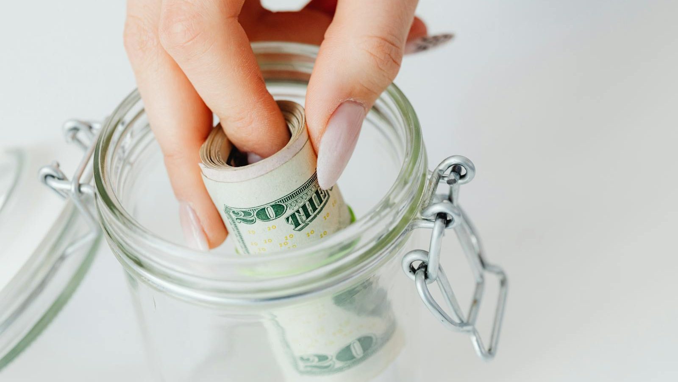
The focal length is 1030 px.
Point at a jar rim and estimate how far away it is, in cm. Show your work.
Pixel: (180, 254)
Endpoints: (104, 231), (424, 191)
Apparent size = sqrt((424 - 104)^2 + (231 - 191)^2) = 322 px
Real size: about 7.7 cm
Depth = focal length * real size / apparent size = 1030 * 7.7 / 322 = 24.6 cm
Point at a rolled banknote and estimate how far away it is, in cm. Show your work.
Pixel: (291, 223)
Endpoints: (220, 127), (361, 380)
Apparent size = sqrt((361 - 220)^2 + (380 - 127)^2) = 290 px
Real size: about 7.2 cm
Depth = focal length * real size / apparent size = 1030 * 7.2 / 290 = 25.6 cm
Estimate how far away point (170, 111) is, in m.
0.275
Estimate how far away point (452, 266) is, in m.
0.334
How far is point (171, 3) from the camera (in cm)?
25.0
